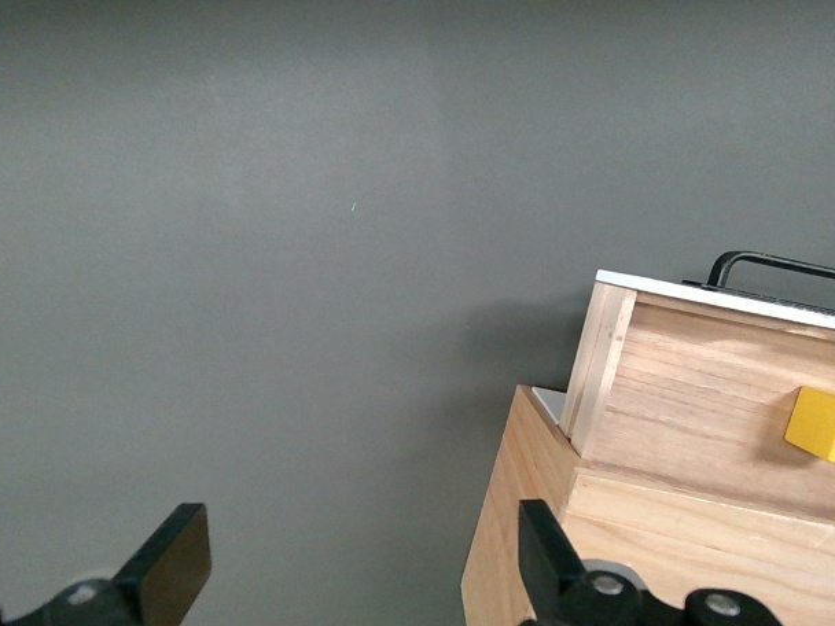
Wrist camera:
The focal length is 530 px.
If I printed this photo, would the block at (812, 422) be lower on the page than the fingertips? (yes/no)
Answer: No.
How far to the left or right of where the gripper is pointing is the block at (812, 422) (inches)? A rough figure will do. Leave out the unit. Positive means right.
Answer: +14
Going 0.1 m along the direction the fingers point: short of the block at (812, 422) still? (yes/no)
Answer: Yes.
